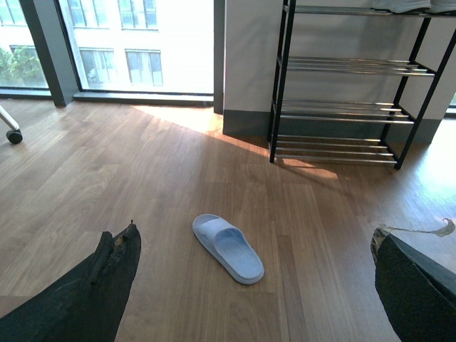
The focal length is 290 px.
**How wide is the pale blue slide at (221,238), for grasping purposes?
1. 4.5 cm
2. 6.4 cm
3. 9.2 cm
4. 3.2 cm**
3.

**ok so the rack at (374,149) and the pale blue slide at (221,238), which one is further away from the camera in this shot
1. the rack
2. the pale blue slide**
1.

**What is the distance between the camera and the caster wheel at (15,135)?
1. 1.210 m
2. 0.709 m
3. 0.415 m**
1.

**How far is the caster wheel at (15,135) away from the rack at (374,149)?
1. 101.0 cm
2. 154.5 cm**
2.

